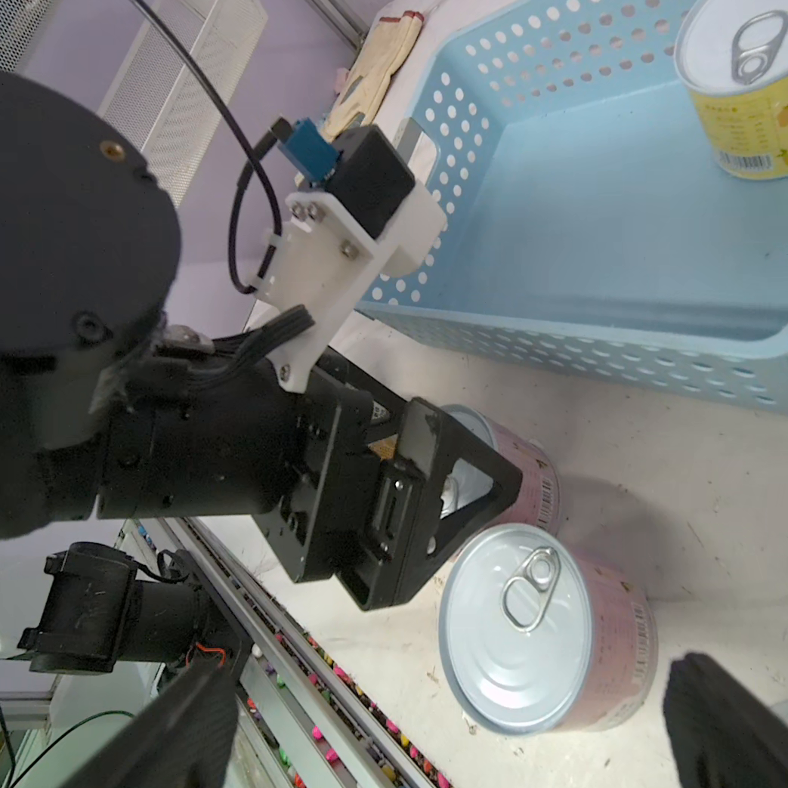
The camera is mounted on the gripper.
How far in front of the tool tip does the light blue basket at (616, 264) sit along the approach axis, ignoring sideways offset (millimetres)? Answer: 246mm
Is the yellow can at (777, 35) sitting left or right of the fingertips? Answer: right
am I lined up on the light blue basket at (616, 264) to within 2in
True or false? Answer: false
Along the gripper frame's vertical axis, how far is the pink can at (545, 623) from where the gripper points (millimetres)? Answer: 77mm down
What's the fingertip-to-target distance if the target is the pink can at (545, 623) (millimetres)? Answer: 117mm
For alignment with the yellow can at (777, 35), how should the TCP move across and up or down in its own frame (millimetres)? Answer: 140mm right, 119mm up
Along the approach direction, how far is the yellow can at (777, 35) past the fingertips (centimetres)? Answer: 19.5cm
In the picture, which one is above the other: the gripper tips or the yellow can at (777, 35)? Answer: the yellow can at (777, 35)
